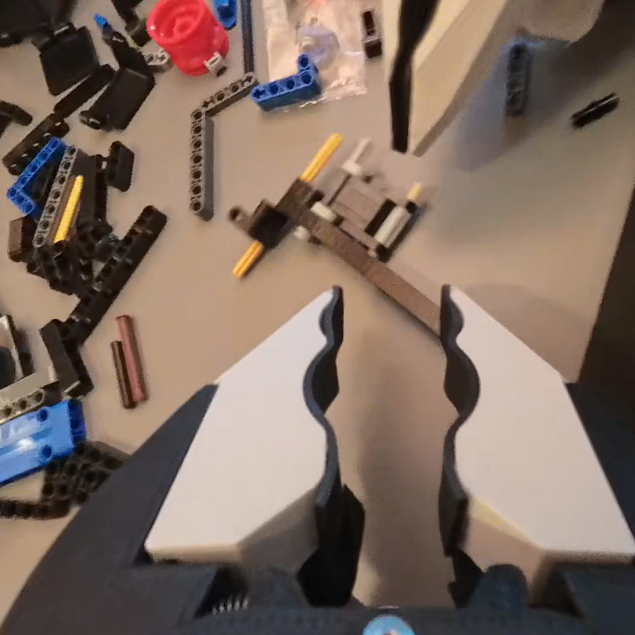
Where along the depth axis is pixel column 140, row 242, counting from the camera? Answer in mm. 217 mm.
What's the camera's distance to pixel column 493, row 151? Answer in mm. The camera is 170 mm from pixel column 493, row 151.
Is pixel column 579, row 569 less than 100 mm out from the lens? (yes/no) Yes.
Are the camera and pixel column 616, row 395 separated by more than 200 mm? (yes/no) No.
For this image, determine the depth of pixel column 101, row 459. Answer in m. Approximately 0.190 m.
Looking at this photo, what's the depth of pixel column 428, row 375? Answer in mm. Looks like 155 mm.
